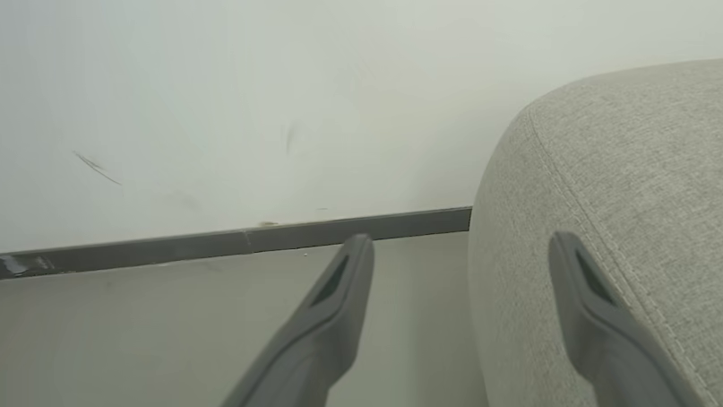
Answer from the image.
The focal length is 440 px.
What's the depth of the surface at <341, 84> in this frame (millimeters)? It's about 573 millimeters away.
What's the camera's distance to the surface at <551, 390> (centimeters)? Roughly 17.8 centimeters from the viewpoint.
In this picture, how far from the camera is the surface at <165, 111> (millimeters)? Its depth is about 608 millimeters.
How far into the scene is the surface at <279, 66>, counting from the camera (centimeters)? Maybe 56.8 centimeters.
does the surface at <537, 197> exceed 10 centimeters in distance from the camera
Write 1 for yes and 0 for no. 1
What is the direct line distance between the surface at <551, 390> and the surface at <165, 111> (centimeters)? That's roughly 57.2 centimeters.
